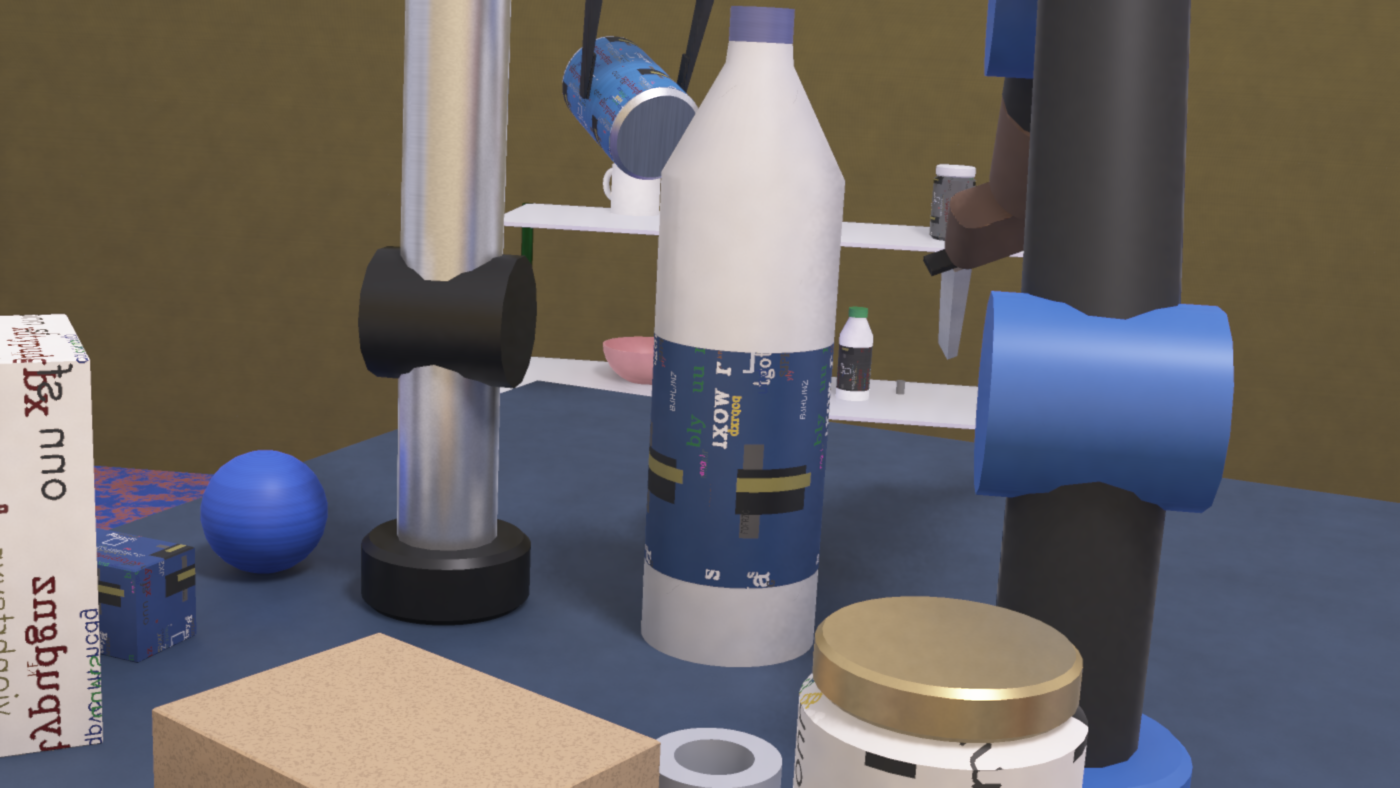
Query: whats closer to the camera the ball @ 264,512 or the can @ 629,107
Result: the ball
Query: Can you see whether the bottle @ 742,363 or the jar @ 940,699 is farther from the camera?
Result: the bottle
Query: Tell me how wide the ball @ 264,512 is.
Result: 2.5 inches
